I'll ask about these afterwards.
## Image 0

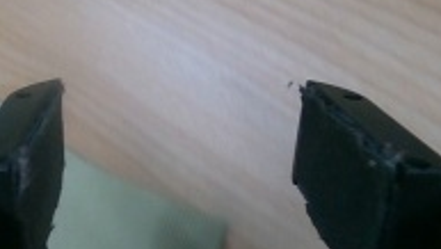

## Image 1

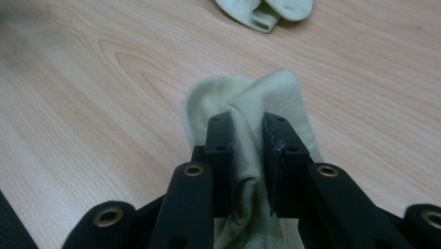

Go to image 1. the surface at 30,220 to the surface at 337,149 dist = 20.2 cm.
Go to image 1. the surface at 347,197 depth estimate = 6.0 cm.
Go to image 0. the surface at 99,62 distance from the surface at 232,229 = 7.3 cm.
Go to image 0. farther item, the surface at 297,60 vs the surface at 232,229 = The surface at 297,60.
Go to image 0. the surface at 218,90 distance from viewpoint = 16.6 cm.
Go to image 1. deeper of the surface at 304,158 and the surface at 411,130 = The surface at 411,130.
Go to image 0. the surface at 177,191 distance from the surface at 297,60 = 6.0 cm.
